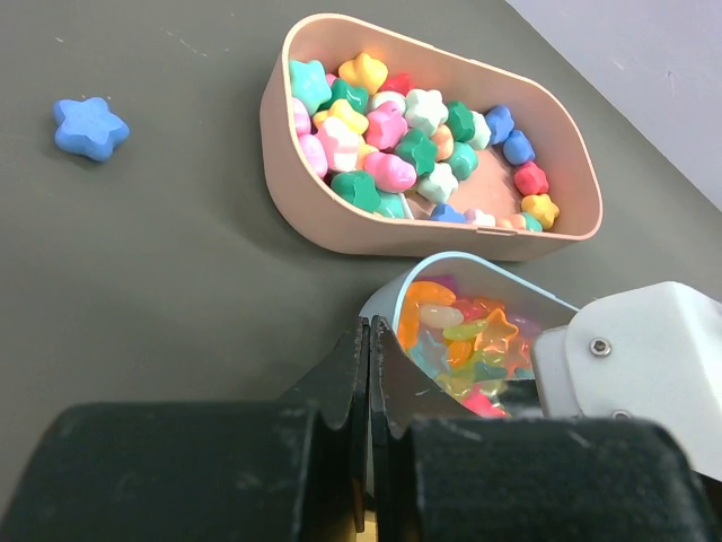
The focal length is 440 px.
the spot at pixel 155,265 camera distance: 0.162 meters.
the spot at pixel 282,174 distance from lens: 0.172 meters.
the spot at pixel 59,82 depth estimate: 0.166 meters.
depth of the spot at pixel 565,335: 0.132 meters.
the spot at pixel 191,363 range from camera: 0.158 meters.
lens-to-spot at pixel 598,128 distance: 0.375 meters.
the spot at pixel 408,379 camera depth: 0.091 meters.
